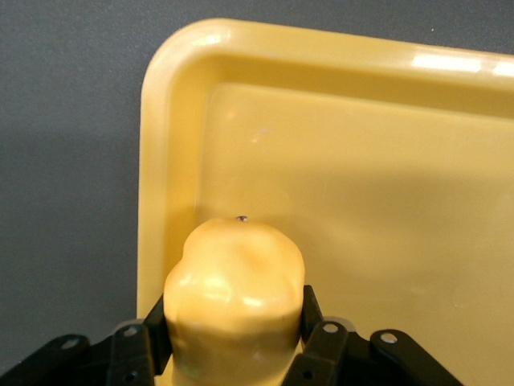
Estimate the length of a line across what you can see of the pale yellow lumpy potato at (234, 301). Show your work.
Real span ≈ 5.8 cm
Endpoints: (163, 301), (303, 301)
Span in the image = 303 - 163 = 140 px
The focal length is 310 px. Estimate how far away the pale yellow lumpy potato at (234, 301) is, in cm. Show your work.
Depth = focal length × real span / span in the image = 310 × 5.8 / 140 = 12.8 cm
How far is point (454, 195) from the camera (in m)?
0.179
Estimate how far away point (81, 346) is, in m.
0.105
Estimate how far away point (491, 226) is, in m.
0.183
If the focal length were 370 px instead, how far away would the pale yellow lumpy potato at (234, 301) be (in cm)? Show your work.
Depth = focal length × real span / span in the image = 370 × 5.8 / 140 = 15.3 cm
